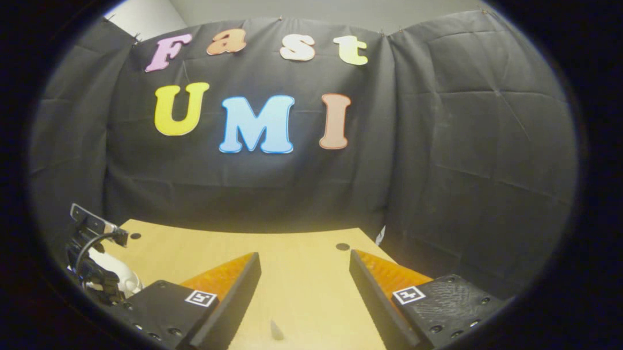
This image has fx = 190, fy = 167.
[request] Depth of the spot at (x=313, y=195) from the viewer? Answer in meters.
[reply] Approximately 0.876 meters.
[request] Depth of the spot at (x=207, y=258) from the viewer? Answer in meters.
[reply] Approximately 0.470 meters.
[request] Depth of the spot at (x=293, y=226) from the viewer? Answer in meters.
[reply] Approximately 0.862 meters.
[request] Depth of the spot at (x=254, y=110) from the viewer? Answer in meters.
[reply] Approximately 0.752 meters.
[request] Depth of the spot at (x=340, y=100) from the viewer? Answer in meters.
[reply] Approximately 0.859 meters.
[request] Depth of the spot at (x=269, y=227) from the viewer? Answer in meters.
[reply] Approximately 0.828 meters.
